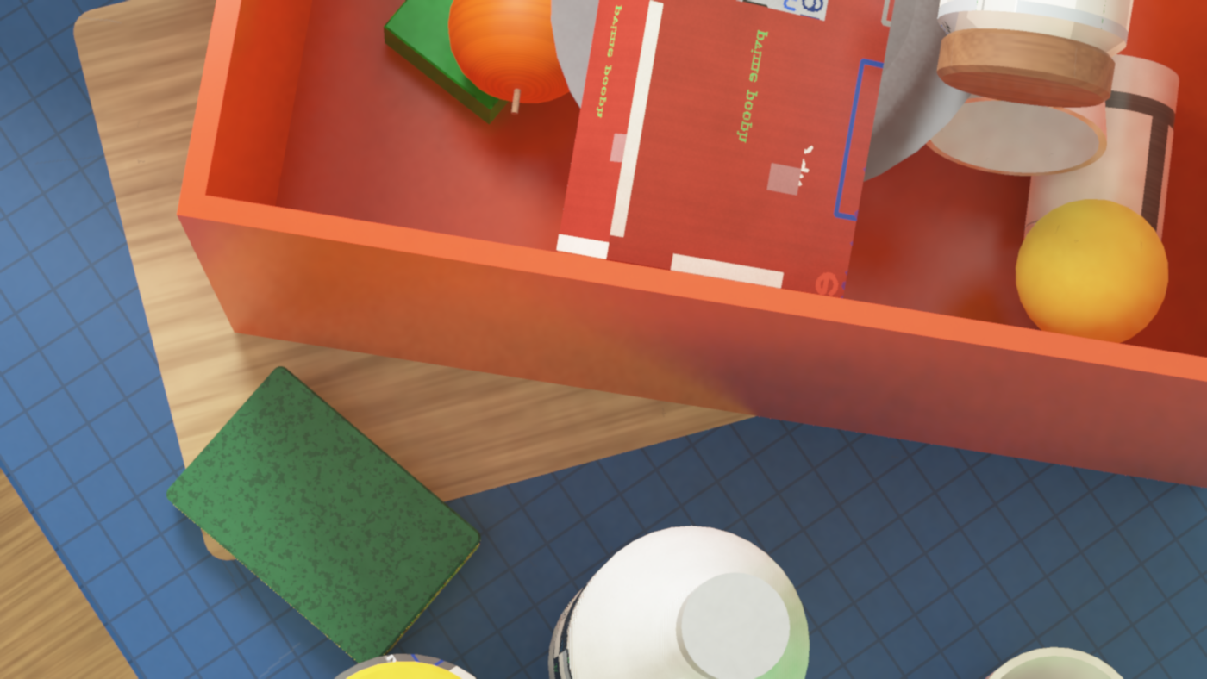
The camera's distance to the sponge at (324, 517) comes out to 939 mm.
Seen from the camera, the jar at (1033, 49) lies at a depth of 806 mm.
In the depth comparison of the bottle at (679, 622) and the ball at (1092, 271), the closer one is the bottle.
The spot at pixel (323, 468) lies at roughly 942 mm from the camera.
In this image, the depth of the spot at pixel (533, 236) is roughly 987 mm.
